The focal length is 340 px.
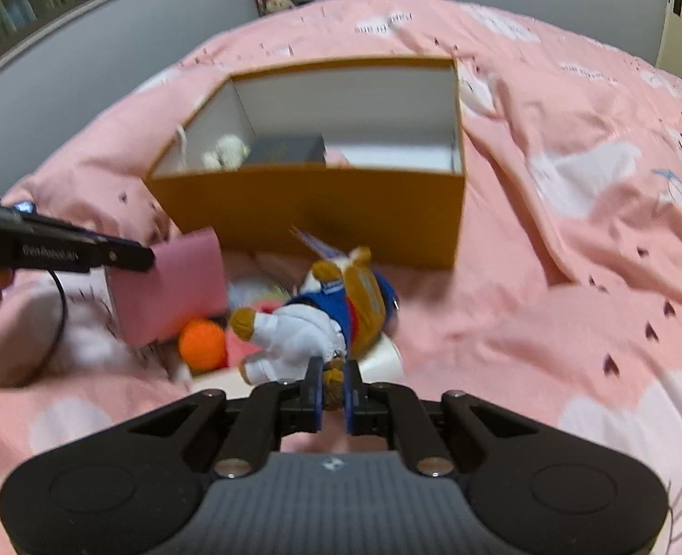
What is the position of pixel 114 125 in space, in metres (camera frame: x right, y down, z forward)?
(-0.303, -0.207, 0.356)

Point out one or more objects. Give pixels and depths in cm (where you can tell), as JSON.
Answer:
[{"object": "orange knitted ball", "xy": [203, 343], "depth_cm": 25.7}, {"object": "blue-and-red outfit", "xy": [322, 313]}]

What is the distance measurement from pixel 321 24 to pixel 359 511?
3.545ft

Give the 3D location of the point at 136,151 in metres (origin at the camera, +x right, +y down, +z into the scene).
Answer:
(-0.256, -0.161, 0.357)

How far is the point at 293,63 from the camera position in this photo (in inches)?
14.82

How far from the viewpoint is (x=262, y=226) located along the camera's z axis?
0.325m

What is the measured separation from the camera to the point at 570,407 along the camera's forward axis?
13.4 cm

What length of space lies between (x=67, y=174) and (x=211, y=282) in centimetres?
24.4

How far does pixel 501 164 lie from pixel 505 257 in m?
0.133

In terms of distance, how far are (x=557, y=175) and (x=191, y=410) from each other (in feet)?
1.404

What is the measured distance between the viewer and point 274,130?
47.7cm

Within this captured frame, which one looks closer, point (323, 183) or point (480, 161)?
point (323, 183)

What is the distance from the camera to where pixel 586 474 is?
0.045m

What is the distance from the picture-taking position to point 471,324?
27.8 cm

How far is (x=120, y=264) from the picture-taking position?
197 millimetres

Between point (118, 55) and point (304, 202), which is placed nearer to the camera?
point (304, 202)

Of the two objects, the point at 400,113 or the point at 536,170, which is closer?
the point at 536,170

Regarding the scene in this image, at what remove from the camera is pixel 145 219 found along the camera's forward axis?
12.97 inches
